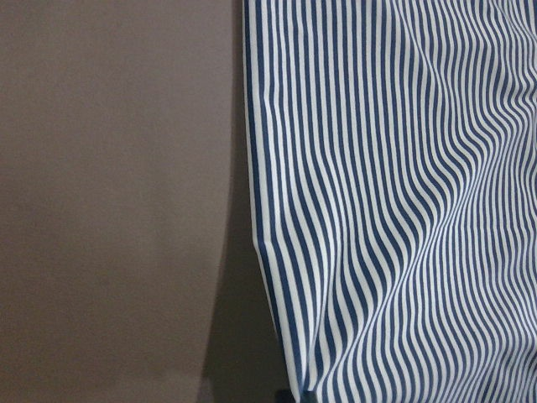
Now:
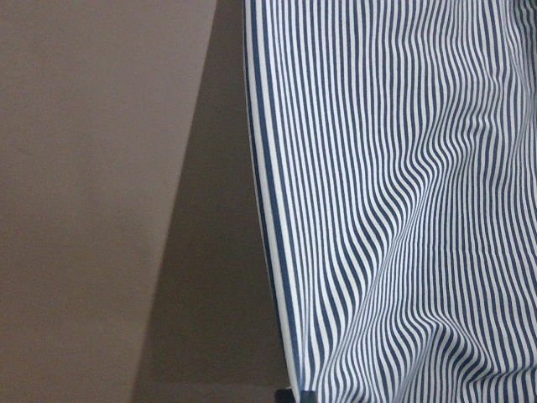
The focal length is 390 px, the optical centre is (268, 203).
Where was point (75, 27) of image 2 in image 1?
out of view
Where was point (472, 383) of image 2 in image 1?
out of view
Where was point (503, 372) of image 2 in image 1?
out of view
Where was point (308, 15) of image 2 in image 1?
out of view
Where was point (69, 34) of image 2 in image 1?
out of view
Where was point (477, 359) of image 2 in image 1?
out of view
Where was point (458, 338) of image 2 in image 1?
out of view
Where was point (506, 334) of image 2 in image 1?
out of view
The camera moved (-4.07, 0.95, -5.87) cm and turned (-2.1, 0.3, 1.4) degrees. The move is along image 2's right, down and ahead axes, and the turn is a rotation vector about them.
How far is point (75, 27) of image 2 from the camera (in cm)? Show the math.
Match in image 1: out of view, so can't triangulate
Depth by eye ≈ 20.3 cm
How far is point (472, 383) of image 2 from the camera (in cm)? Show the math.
Match in image 1: out of view, so can't triangulate
Depth by eye ≈ 23.8 cm
